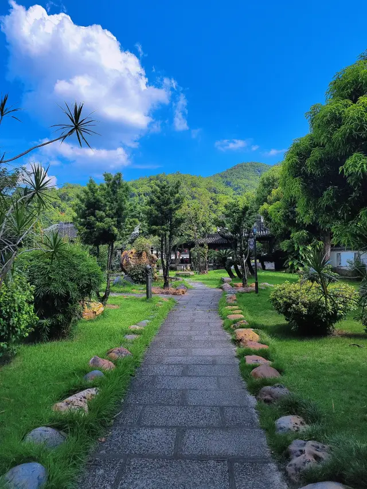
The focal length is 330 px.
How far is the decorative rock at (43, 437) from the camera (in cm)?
249.8
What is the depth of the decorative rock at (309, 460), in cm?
220.3
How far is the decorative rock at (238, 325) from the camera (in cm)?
688.3
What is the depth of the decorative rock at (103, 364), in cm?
415.6
